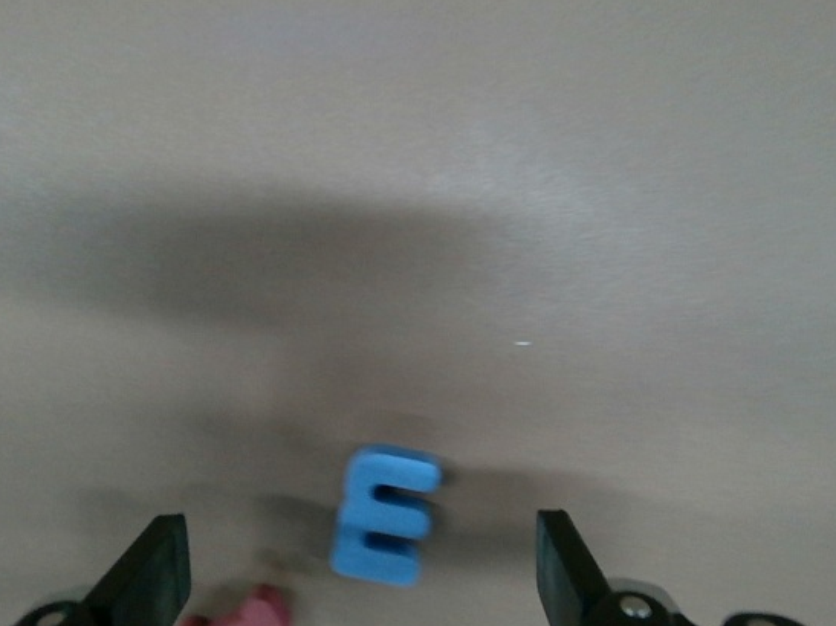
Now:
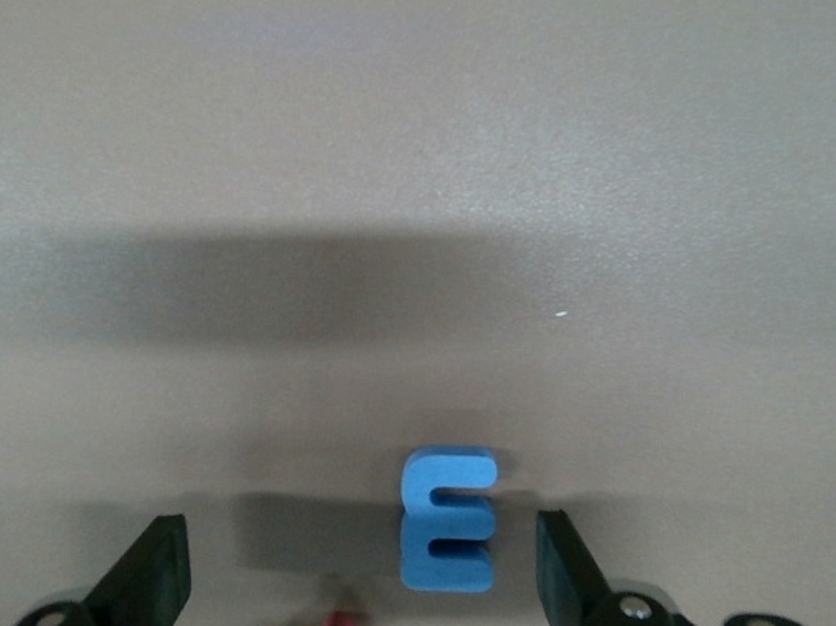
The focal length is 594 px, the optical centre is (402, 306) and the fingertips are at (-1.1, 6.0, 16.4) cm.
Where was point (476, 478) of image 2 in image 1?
[416, 481]
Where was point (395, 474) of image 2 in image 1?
[340, 465]
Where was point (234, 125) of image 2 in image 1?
[247, 108]
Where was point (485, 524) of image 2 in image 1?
[418, 524]
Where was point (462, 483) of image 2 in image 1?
[403, 484]
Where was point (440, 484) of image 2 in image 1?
[382, 481]
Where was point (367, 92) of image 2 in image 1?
[379, 102]
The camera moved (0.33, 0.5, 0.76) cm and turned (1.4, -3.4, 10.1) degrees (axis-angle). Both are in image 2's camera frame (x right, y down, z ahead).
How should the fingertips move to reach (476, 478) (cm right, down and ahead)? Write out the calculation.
Same point in image 1: (416, 481)
Lens distortion: small
With the camera's turn undone = (416, 481) rotated by (-1.4, 3.4, -10.1) degrees = (484, 489)
Shift in y = 489 - 478 = 11 px
Pixels from centre = 489 - 306 = 183 px
Depth = (focal length * move down - pixels from centre * move ahead) / shift = (594 * 0.5 - 183 * 0.76) / 11 = (297 - 139.08) / 11 = 157.92 / 11 = 14.4 cm
Right of the camera = (x - centre x) * depth / focal length = (476 - 402) * 14.4 / 594 = 1.8 cm
Down from the camera = (y - centre y) * depth / focal length = (478 - 306) * 14.4 / 594 = 4.2 cm
Offset = (right, down, depth) - fingertips = (1.8, 4.2, 14.4) - (-1.1, 6.0, 16.4) = (2.9, -1.8, -2.0) cm
Between the fingers? no
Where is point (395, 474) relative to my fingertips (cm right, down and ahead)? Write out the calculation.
Same point in image 1: (340, 465)
Lens distortion: small, but there's too little parallax to triangulate reliably
Depth ≈ 15.5 cm
Right of the camera = (x - centre x) * depth / focal length = (395 - 402) * 15.5 / 594 = -0.2 cm
Down from the camera = (y - centre y) * depth / focal length = (474 - 306) * 15.5 / 594 = 4.4 cm
Offset = (right, down, depth) - fingertips = (-0.2, 4.4, 15.5) - (-1.1, 6.0, 16.4) = (0.9, -1.6, -0.9) cm
Between the fingers? maybe
